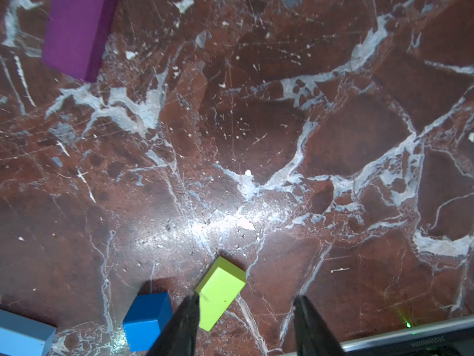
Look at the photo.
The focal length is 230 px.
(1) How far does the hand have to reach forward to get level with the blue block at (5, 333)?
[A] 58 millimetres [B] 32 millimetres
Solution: A
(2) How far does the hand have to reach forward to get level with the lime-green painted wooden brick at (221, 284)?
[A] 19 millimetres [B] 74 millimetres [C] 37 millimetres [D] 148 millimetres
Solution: B
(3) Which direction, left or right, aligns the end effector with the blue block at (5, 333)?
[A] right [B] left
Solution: B
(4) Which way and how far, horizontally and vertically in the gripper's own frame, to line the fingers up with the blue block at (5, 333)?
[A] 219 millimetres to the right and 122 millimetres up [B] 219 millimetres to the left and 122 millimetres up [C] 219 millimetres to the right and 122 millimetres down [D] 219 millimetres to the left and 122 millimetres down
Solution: D
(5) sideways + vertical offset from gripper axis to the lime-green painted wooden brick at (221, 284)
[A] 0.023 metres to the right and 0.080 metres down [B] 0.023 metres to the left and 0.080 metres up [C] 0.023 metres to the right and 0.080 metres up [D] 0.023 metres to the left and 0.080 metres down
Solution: D
